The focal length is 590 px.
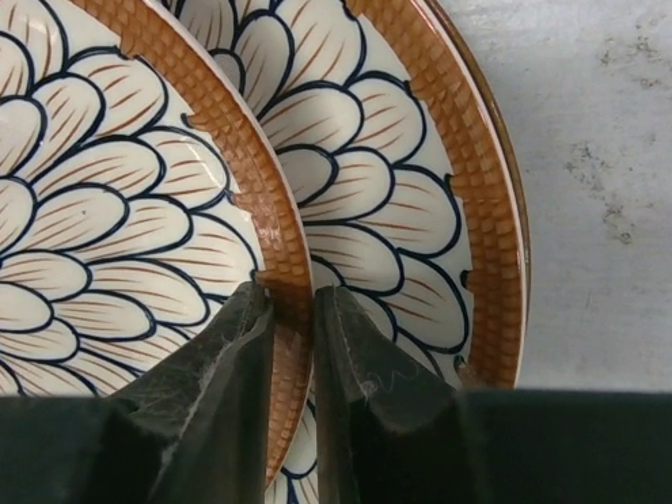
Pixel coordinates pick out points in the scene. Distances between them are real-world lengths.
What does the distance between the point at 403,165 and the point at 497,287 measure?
0.034m

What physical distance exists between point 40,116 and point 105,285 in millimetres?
50

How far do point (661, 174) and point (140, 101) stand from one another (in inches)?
5.22

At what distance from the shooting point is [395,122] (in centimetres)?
13.3

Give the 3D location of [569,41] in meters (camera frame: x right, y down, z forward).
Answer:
(0.058, -0.053, 0.148)

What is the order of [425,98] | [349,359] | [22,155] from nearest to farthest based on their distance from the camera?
[349,359], [425,98], [22,155]

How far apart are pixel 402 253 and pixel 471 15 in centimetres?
6.5

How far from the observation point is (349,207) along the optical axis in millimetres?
147

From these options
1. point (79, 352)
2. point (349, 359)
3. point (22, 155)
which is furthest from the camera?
point (79, 352)

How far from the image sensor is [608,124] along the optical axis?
151mm

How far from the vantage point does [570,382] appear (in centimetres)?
17.3

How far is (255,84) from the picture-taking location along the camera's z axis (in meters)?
0.143

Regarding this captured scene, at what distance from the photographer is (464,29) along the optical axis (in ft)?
0.503

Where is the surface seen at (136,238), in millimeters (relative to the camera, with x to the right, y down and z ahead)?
(-55, -4, 160)

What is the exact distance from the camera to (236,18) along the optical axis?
0.136 metres

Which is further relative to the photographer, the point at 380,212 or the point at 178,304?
the point at 178,304

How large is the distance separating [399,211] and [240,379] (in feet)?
0.224

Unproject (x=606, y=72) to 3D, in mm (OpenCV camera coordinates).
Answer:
(67, -45, 148)

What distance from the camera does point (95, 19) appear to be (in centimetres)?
13.3

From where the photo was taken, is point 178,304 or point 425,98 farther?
point 178,304

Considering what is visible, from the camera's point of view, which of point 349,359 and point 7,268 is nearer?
point 349,359

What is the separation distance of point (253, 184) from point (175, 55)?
1.38 inches

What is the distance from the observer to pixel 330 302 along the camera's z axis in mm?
128
